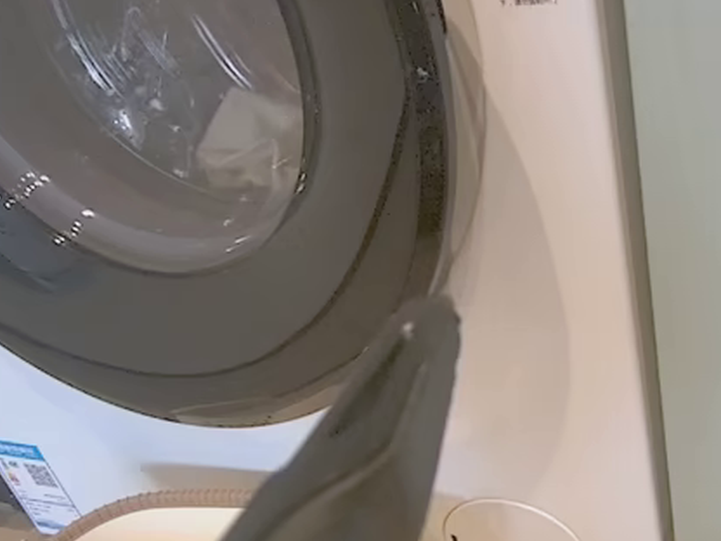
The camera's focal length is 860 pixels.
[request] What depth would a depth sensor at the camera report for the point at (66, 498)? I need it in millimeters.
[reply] 860
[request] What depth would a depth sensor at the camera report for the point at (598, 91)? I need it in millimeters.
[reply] 400
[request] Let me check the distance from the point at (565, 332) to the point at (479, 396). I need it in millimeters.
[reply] 87
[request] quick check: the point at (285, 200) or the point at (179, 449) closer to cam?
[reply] point at (285, 200)
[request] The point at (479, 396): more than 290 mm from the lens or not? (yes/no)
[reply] yes
